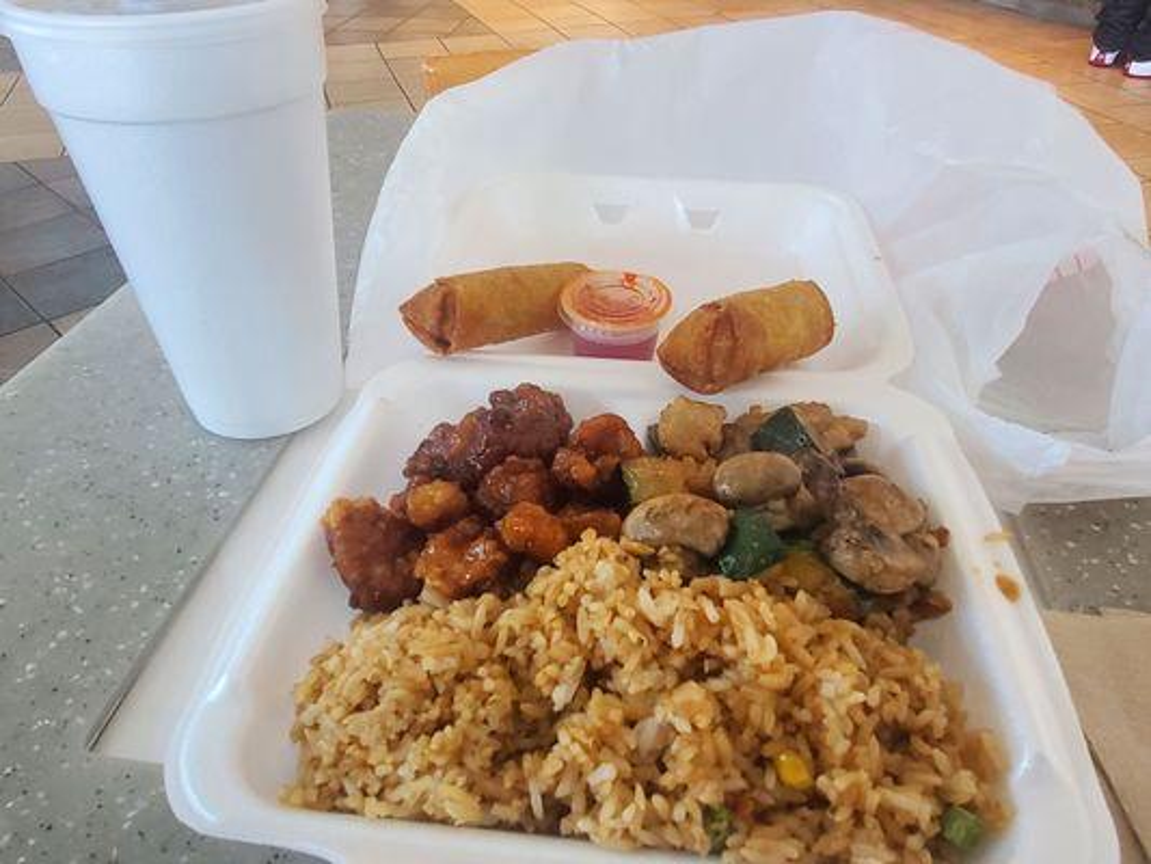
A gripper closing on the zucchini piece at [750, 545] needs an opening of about 21 mm.
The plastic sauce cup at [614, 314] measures 42 mm across.
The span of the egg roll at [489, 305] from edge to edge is 29 mm.
